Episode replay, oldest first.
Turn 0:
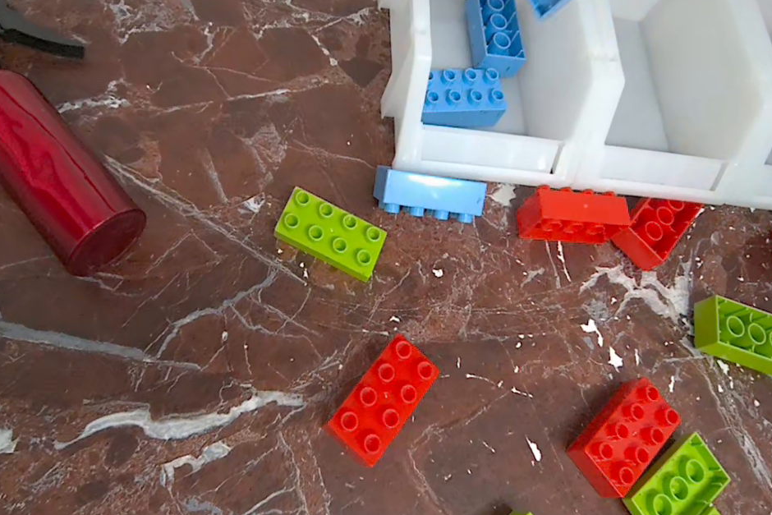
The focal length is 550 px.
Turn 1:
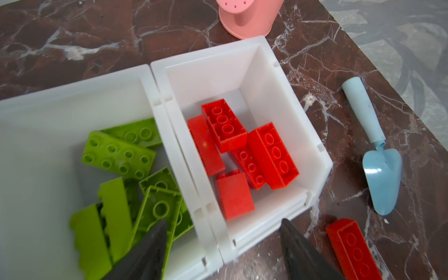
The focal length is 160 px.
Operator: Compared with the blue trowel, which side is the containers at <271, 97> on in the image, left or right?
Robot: Left.
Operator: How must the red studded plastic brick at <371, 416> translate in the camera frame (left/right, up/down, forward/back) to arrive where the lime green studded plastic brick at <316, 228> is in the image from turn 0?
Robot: 3.1 cm to the left / 9.5 cm up / 3.6 cm forward.
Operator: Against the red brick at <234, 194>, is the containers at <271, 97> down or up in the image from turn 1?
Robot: Up.
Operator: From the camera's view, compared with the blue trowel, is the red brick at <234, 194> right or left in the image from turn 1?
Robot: Left.
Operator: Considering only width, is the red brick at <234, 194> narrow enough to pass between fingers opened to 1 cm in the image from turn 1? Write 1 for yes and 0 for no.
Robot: 0
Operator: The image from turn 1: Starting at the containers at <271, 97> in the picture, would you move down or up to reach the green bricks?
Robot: Down.
